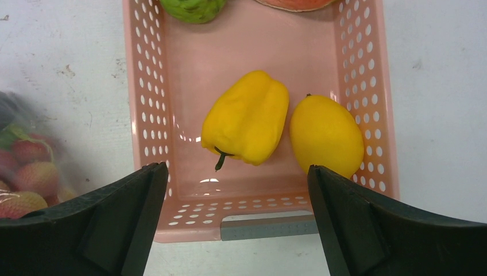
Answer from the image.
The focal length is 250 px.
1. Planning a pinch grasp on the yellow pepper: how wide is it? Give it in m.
About 0.065 metres
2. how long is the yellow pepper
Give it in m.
About 0.101 metres
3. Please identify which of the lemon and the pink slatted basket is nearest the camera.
The lemon
